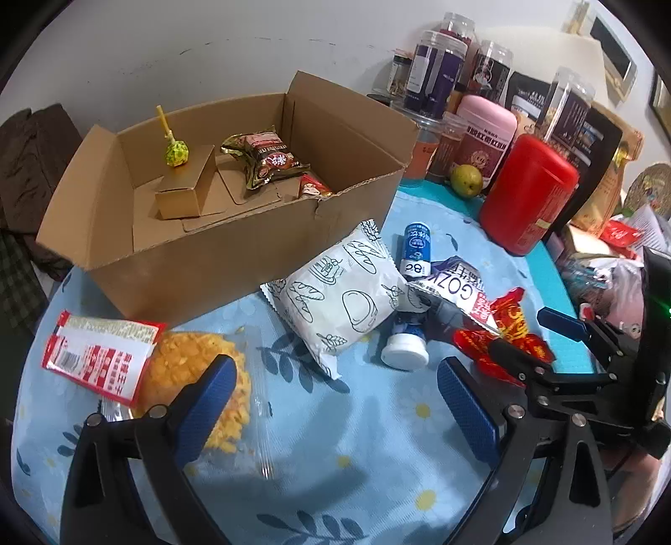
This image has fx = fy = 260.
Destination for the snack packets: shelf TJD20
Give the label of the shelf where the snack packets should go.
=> Shelf TJD20
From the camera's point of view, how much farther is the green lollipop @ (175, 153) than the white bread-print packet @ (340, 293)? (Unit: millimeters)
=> roughly 44 mm
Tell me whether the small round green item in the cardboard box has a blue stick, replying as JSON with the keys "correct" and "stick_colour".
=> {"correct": false, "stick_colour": "yellow"}
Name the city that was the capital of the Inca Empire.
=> Cusco
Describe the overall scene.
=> A table covered with a patterned cloth holds an open cardboard box, several snack packets and a group of jars and pouches near a pale wall. A few small items sit inside the box. Dark gripper jaws reach in from the bottom of the view.
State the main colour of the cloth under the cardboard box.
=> The cloth is mainly light blue.
